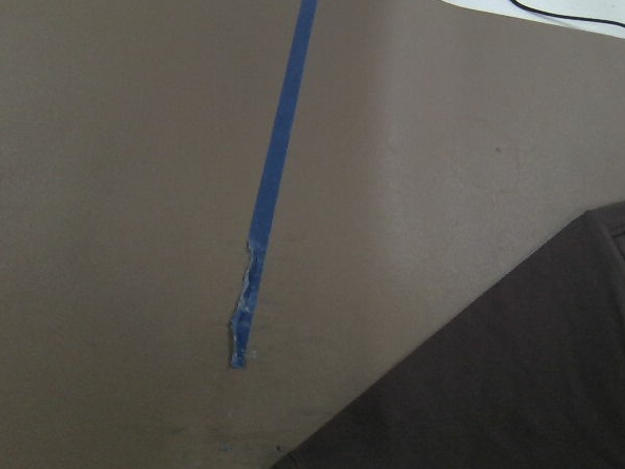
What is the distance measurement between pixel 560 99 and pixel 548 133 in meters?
0.030

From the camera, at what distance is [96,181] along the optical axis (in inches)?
9.51

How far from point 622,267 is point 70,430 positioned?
0.266 meters

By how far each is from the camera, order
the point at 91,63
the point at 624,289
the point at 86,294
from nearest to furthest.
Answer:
1. the point at 86,294
2. the point at 624,289
3. the point at 91,63

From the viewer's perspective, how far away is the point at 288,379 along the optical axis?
0.206 metres

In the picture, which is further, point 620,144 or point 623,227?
point 620,144

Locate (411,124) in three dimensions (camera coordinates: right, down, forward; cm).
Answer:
(5.6, -6.2, 27.8)

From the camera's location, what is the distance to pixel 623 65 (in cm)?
32.0

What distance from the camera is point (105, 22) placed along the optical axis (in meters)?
0.291

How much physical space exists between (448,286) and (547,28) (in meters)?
0.211

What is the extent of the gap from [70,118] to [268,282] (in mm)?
138

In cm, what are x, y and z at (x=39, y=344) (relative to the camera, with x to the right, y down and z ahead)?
(-11.3, 4.5, 20.3)

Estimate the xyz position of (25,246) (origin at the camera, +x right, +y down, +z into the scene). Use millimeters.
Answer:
(-129, 5, 222)

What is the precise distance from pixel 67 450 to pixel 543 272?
0.737 feet

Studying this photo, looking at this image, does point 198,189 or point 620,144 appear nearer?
point 198,189

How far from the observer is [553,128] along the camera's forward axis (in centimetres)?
28.8

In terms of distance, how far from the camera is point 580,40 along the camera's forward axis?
12.88 inches

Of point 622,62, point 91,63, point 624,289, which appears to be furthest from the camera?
point 622,62

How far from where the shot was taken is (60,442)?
0.187 metres

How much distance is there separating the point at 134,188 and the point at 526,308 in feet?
0.650

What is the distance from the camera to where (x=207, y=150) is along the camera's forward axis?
25.6cm

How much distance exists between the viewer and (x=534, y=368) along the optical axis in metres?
0.219

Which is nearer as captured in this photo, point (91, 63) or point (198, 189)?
point (198, 189)
